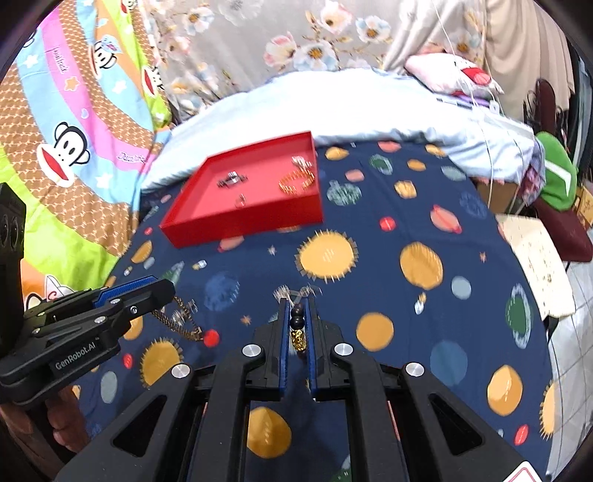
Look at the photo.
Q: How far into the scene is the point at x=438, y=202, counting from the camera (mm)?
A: The depth is 280 millimetres.
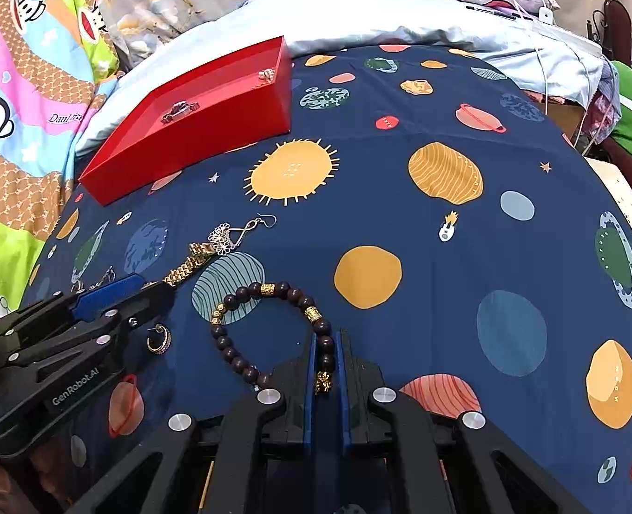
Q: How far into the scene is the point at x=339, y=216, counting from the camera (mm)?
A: The depth is 169 millimetres.
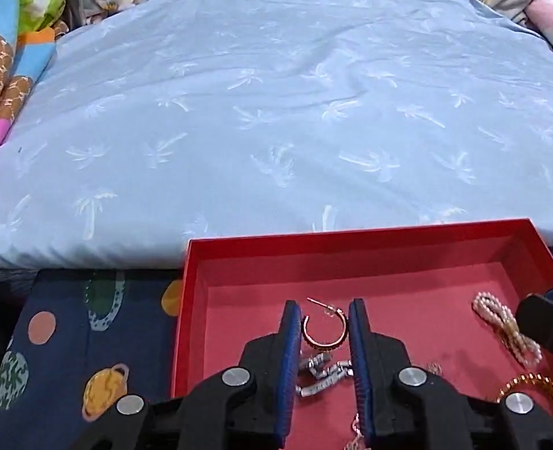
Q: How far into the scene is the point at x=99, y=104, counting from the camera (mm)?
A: The depth is 351 millimetres.
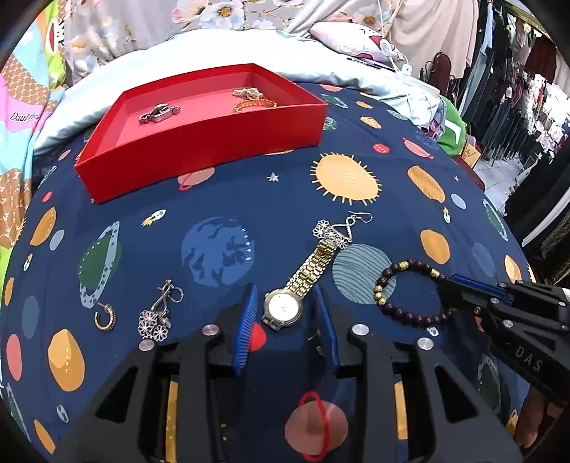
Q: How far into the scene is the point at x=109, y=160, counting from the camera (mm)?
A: The depth is 129 millimetres.
